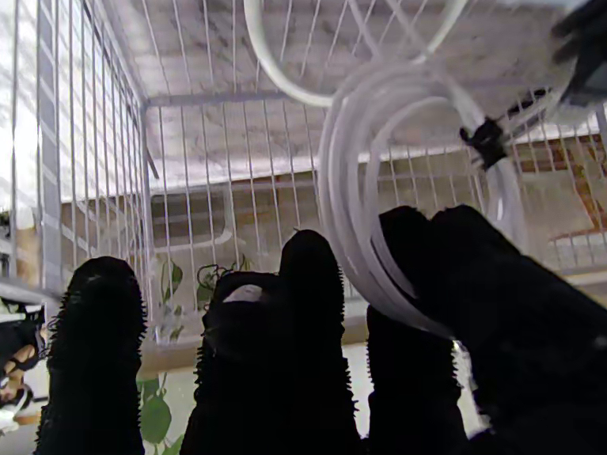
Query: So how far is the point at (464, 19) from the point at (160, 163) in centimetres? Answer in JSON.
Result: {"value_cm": 29.8}
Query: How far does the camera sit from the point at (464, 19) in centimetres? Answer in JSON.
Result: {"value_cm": 27.1}
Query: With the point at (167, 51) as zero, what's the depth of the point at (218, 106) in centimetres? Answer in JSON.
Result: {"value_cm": 7.1}
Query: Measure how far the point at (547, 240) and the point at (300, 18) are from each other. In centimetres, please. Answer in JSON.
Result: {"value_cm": 58.5}
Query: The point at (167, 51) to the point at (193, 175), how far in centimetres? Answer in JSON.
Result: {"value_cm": 21.7}
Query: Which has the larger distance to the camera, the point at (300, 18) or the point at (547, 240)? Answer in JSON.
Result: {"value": "point at (547, 240)"}
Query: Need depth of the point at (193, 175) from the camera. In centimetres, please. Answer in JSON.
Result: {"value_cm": 47.3}
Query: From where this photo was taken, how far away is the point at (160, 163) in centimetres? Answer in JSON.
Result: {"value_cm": 43.1}
